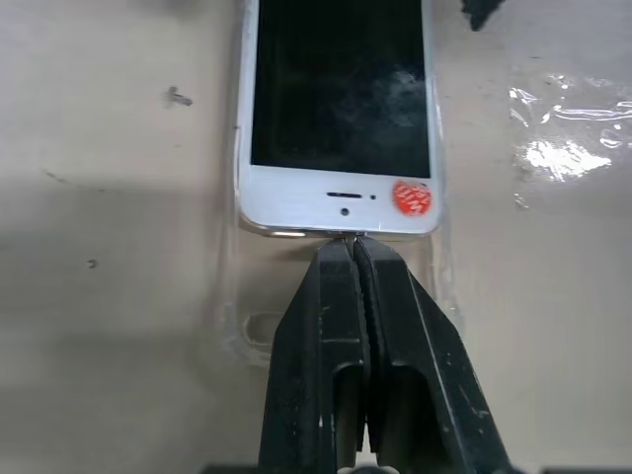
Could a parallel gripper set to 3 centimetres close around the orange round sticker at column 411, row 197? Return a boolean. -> True
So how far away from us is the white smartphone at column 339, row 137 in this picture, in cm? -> Around 10.6 centimetres.
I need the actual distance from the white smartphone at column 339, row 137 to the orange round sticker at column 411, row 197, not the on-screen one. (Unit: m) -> I'd say 0.025 metres.
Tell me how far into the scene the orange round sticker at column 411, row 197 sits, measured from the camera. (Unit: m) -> Roughly 0.105 metres.
